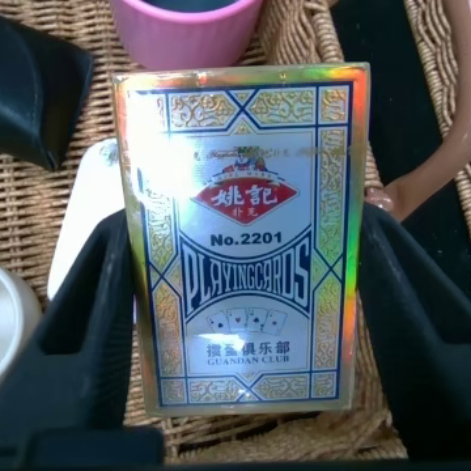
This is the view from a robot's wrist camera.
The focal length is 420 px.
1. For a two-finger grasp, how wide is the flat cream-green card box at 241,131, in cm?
About 5.9 cm.
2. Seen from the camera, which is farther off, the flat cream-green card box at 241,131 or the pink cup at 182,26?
The pink cup.
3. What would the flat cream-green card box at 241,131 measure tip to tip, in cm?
About 9.4 cm, I think.
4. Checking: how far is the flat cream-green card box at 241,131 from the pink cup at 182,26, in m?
Close to 0.119 m.
